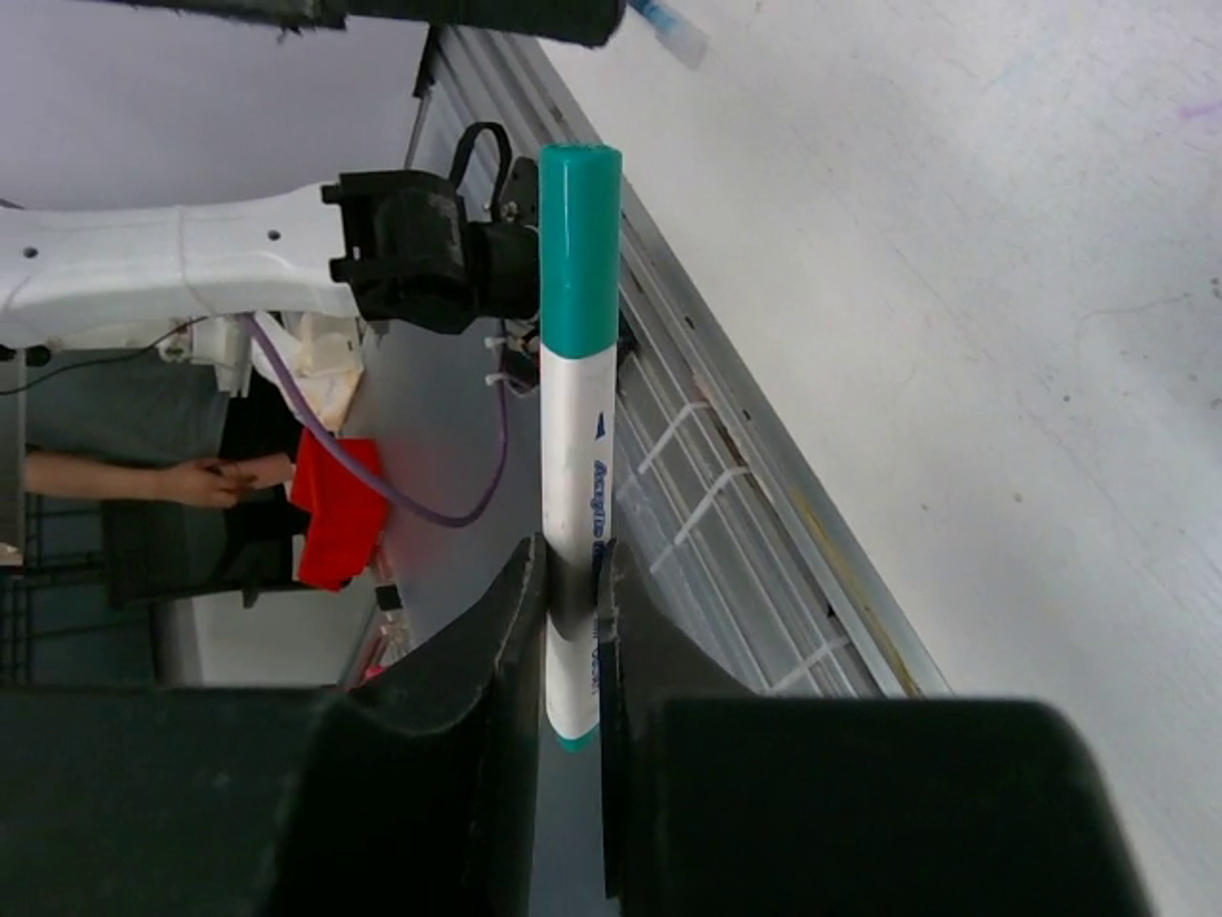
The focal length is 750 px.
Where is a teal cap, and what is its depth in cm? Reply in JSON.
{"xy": [579, 176], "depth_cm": 10.4}
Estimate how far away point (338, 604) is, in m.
2.280
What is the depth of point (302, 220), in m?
0.419
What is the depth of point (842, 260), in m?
0.326
